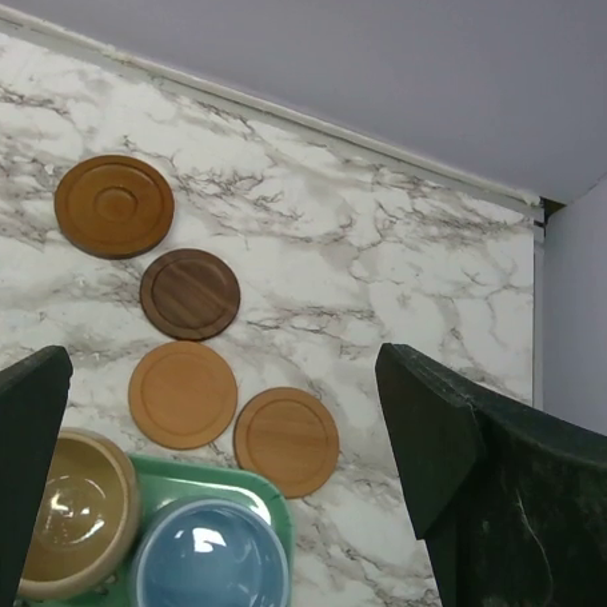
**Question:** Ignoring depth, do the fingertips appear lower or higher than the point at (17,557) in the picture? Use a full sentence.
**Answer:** The fingertips are higher in the picture.

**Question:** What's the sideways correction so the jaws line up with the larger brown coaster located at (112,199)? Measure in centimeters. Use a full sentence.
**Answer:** The left-right offset of the larger brown coaster located at (112,199) with respect to the end effector is 11.5 cm left.

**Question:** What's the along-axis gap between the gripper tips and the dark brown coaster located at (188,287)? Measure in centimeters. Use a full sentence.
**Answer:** The approach depth from the fingertips to the dark brown coaster located at (188,287) is about 22.3 cm.

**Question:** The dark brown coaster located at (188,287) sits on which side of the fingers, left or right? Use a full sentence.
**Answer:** For alignment with the dark brown coaster located at (188,287), the direction of travel is left.

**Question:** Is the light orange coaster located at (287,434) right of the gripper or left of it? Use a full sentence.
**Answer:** Measured against the claw, the light orange coaster located at (287,434) lies right.

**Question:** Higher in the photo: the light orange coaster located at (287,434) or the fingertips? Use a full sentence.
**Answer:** The fingertips are higher in the photo.

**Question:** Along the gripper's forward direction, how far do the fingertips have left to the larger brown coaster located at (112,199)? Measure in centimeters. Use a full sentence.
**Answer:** Counting only the direction the gripper points, the larger brown coaster located at (112,199) is ahead of the jaw tips by 30.2 cm.

